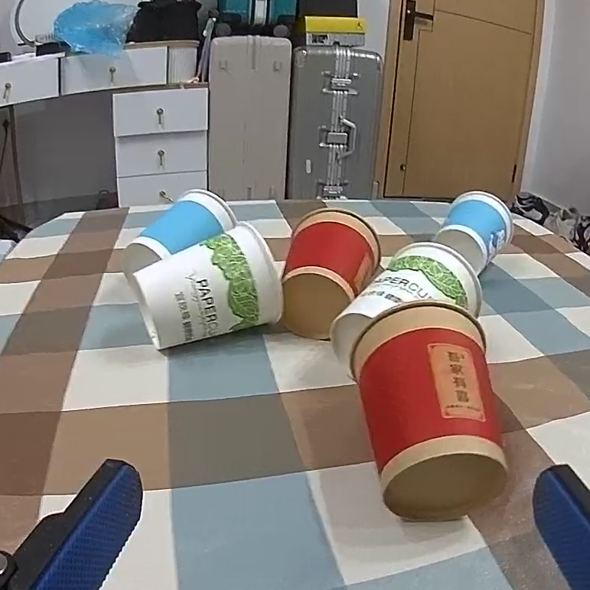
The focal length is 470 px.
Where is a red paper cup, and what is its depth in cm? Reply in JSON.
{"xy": [418, 363], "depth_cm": 20.3}
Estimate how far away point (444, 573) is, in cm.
17.5
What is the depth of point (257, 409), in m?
0.260
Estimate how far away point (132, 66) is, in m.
1.360
